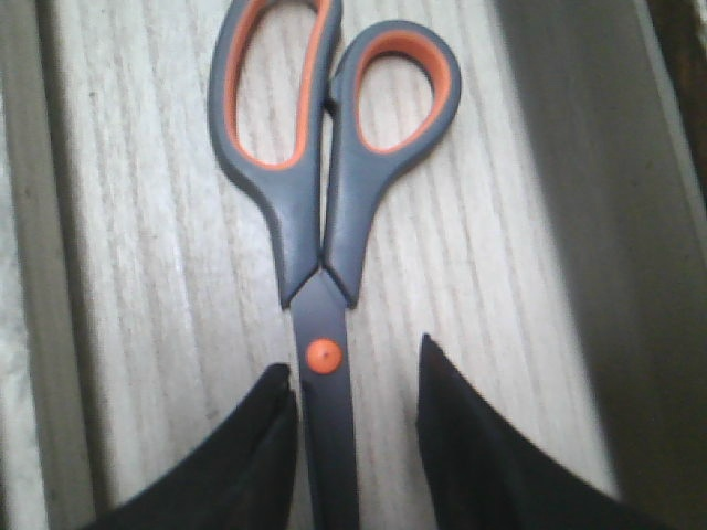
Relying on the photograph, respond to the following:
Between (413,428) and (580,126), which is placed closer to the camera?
(413,428)

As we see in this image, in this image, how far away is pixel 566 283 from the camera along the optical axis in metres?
0.189

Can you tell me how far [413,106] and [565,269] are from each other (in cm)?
7.7

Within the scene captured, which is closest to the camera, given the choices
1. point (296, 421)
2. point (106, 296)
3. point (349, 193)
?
point (296, 421)

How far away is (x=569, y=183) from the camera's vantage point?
7.74 inches

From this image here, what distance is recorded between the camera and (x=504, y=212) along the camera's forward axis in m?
0.188

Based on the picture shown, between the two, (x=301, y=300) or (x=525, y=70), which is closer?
(x=301, y=300)

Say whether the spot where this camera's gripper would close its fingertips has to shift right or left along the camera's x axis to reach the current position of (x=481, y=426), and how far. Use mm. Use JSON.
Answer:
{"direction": "right", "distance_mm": 17}

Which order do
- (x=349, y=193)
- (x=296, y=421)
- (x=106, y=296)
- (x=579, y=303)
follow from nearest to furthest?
(x=296, y=421) → (x=106, y=296) → (x=349, y=193) → (x=579, y=303)

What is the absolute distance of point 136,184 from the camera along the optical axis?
0.500ft

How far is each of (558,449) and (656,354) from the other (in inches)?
1.89

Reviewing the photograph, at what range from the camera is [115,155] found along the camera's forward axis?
0.499 feet

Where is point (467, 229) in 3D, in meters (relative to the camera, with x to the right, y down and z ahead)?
(0.040, -0.008, 0.183)

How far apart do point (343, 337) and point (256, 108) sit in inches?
2.93

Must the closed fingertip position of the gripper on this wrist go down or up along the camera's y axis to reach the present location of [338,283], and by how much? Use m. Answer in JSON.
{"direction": "up", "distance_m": 0.023}

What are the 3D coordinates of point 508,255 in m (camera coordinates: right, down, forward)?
(0.054, 0.001, 0.185)

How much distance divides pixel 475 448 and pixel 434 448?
0.023 metres

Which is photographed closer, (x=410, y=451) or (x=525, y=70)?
(x=410, y=451)

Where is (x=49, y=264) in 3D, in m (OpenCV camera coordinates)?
(-0.069, 0.003, 0.126)

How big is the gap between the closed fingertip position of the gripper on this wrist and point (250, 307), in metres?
0.054

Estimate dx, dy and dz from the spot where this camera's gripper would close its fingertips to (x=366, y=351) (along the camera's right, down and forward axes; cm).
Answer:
(0.2, -0.2, 4.9)

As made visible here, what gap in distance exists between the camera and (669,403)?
0.603 ft

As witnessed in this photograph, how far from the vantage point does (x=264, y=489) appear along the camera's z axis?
0.081m

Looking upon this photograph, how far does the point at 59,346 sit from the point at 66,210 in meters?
0.039

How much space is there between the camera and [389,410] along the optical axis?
165 mm

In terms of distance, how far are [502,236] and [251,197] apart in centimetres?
8.6

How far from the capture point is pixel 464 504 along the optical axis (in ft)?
0.267
